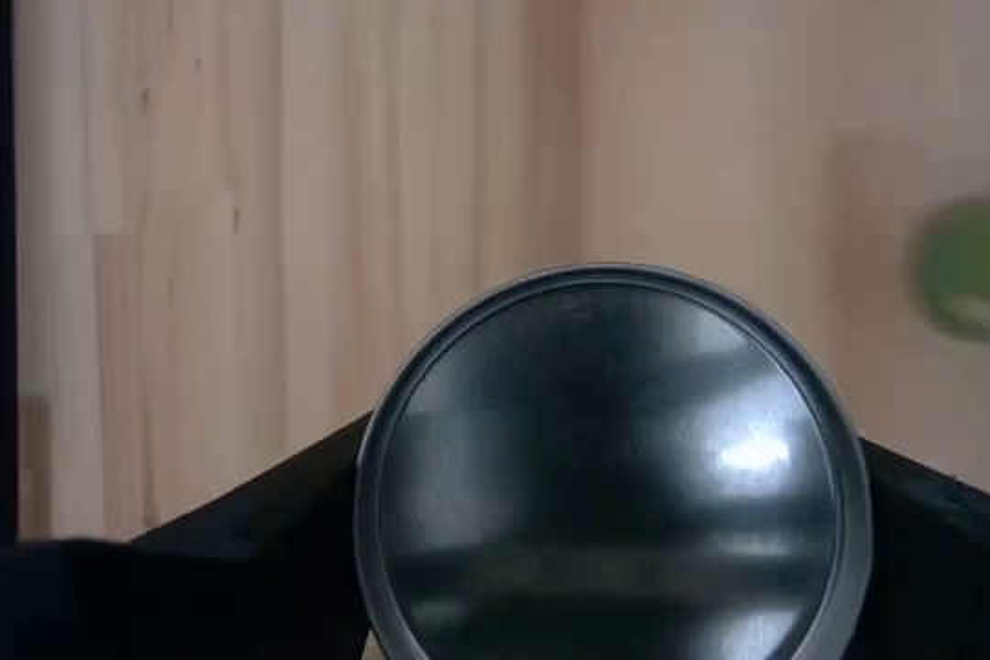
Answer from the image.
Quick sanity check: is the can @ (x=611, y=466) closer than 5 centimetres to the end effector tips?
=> Yes
